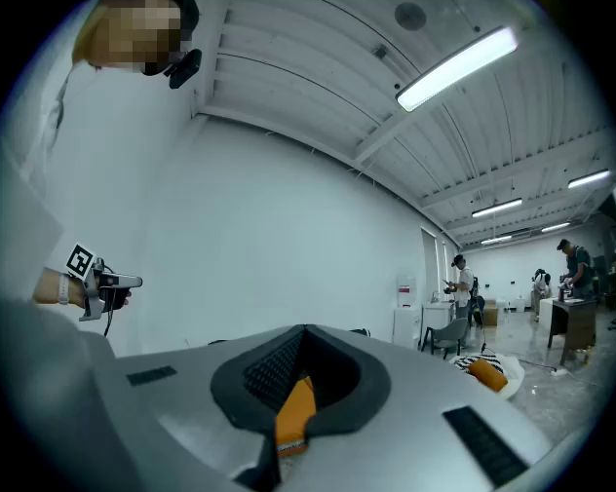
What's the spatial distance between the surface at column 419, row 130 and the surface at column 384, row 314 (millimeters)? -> Best guess: 2327 mm.
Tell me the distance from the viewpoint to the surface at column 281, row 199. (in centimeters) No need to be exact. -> It's about 136 cm away.
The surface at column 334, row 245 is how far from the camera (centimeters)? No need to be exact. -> It's roughly 153 cm from the lens.
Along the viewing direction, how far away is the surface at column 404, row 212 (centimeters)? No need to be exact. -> Maybe 240 cm.
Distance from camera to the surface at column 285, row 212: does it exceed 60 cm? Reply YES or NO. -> YES
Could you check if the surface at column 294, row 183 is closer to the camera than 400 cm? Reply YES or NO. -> YES
